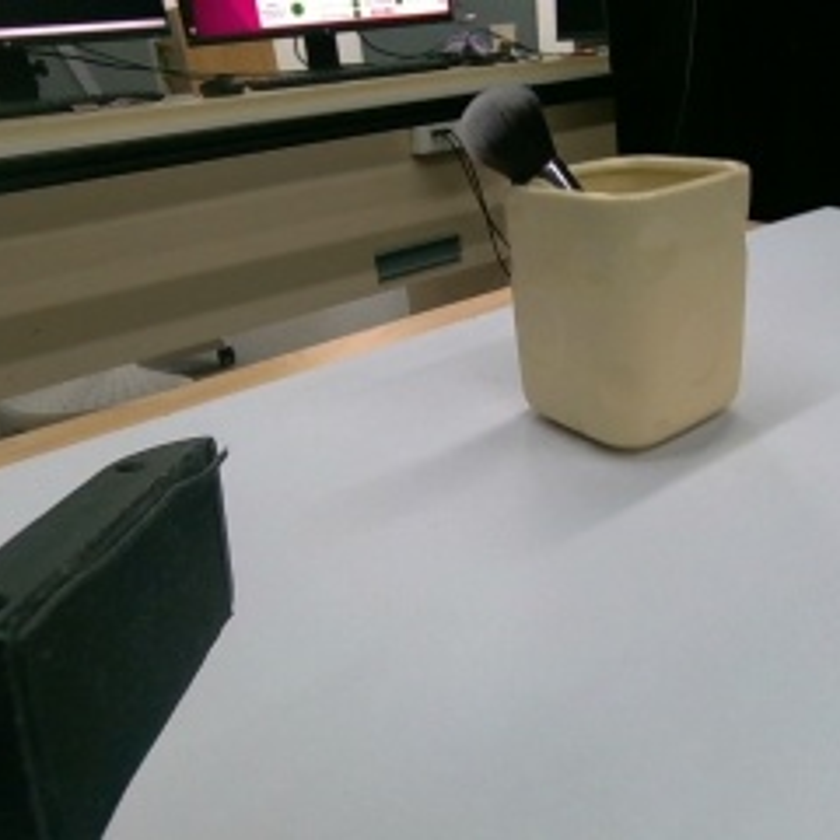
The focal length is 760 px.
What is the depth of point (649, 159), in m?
0.348
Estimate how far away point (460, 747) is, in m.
0.198
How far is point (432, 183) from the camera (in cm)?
161.1
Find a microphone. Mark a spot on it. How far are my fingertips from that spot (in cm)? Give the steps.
Where the fingertips would meet: at (563, 469), depth ~ 11.4 cm
Microphone: at (505, 134), depth ~ 30.3 cm
Ahead = object depth - fingertip depth = 30.3 - 11.4 = 18.9 cm
Right of the fingertips ~ -0.7 cm
Down from the fingertips ~ -12.1 cm
Total distance = sqrt(ahead**2 + right**2 + down**2) = sqrt(18.9**2 + (-0.7)**2 + (-12.1)**2) = 22.5 cm
